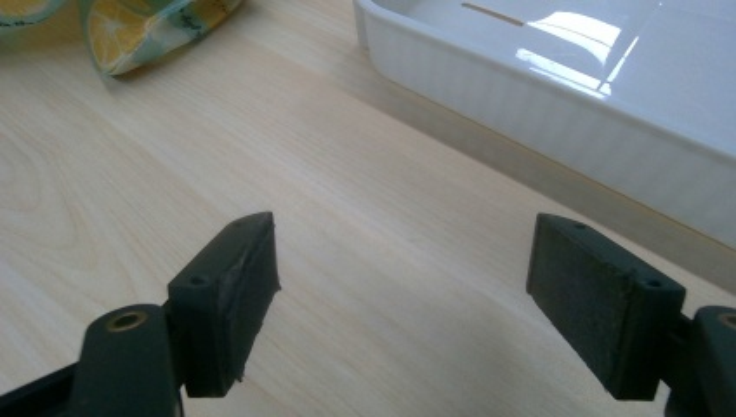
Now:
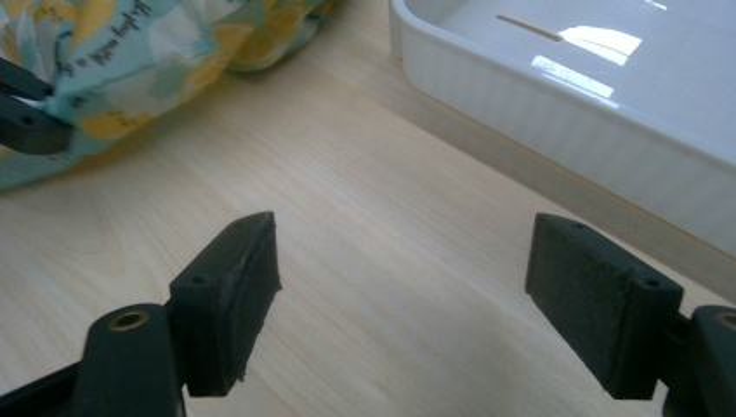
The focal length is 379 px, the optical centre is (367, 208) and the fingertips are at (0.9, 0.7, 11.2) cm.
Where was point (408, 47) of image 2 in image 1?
[374, 36]
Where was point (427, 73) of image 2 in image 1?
[396, 62]
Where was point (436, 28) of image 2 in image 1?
[405, 18]
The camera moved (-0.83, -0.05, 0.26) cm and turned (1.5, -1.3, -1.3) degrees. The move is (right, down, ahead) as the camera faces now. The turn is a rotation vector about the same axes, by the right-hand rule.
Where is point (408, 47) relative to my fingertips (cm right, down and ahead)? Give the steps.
In image 1: (374, 36)
Lens distortion: small
Corrected for the turn = (374, 36) rotated by (-1.5, 1.3, 1.3) degrees = (386, 48)
Disparity in x = 386 - 408 = -22 px
Pixels from centre = 386 - 367 = 19 px
Depth = (focal length * move right - pixels from centre * move ahead) / disparity = (379 * (-0.83) - 19 * 0.26) / (-22) = (-314.57 - 4.94) / (-22) = -319.51 / (-22) = 14.5 cm
Right of the camera = (x - centre x) * depth / focal length = (408 - 367) * 14.5 / 379 = 1.6 cm
Down from the camera = (y - centre y) * depth / focal length = (47 - 208) * 14.5 / 379 = -6.2 cm
Offset = (right, down, depth) - fingertips = (1.6, -6.2, 14.5) - (0.9, 0.7, 11.2) = (0.7, -6.9, 3.3) cm
Would closing now pinch that exact spot? no
